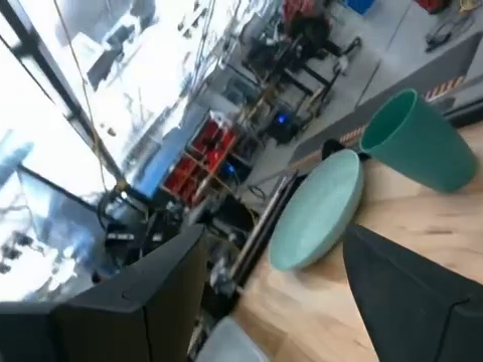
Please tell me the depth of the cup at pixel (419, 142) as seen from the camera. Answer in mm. Approximately 325 mm.
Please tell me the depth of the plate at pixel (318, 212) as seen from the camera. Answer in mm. Approximately 642 mm.
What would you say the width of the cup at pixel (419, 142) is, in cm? I'd say 7.0 cm.
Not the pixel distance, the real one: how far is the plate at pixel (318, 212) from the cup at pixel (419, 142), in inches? Just about 13.1 in.
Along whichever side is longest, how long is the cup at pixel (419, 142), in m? 0.125 m, roughly.
